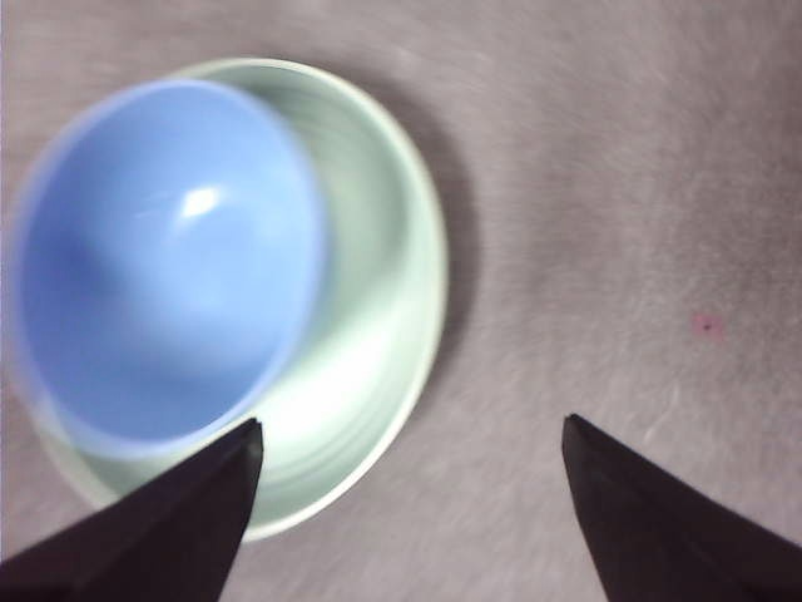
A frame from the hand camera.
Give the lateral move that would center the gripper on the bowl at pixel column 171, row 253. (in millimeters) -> left by 113
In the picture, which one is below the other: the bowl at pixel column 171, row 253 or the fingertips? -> the fingertips
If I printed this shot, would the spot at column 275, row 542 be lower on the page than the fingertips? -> yes
